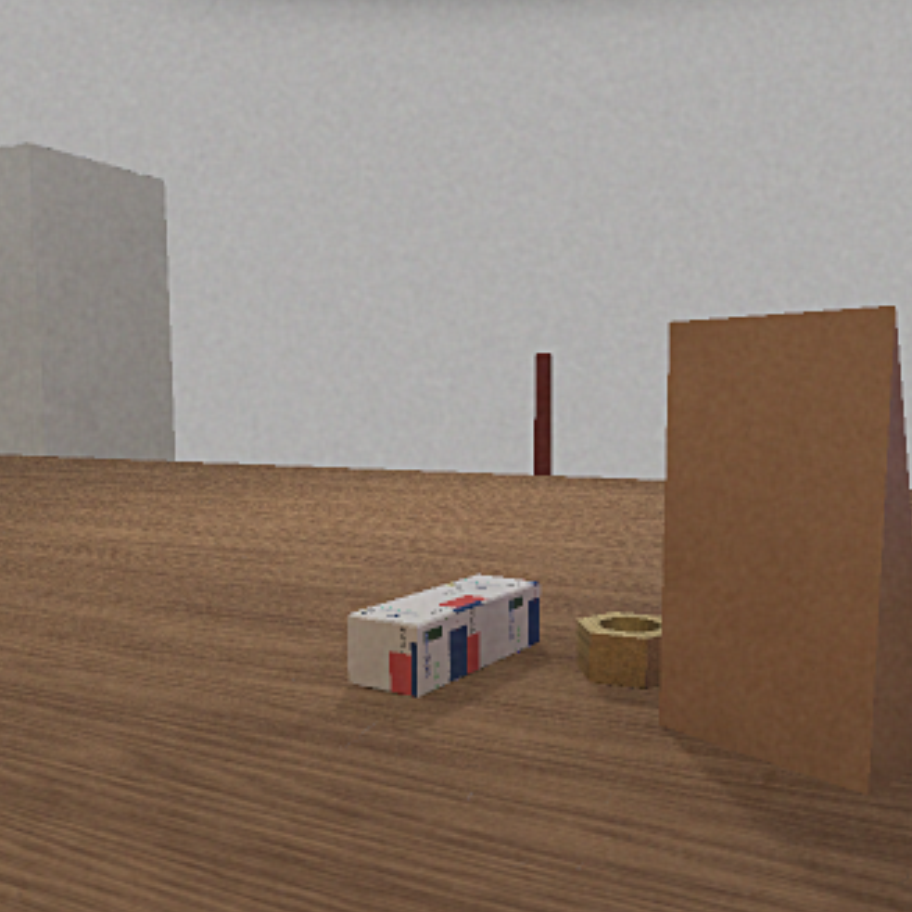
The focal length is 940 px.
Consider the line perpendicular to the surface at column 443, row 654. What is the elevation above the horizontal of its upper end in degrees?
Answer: approx. 0°
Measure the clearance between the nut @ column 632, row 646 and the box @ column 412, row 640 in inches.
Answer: approx. 1.0 in
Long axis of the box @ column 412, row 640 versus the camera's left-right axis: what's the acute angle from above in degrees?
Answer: approx. 57°
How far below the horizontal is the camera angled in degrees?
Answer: approx. 4°
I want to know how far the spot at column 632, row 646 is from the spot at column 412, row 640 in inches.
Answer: approx. 2.8 in
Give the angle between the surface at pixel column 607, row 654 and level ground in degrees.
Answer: approx. 90°
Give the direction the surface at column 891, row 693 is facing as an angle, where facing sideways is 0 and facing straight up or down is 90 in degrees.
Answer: approx. 0°
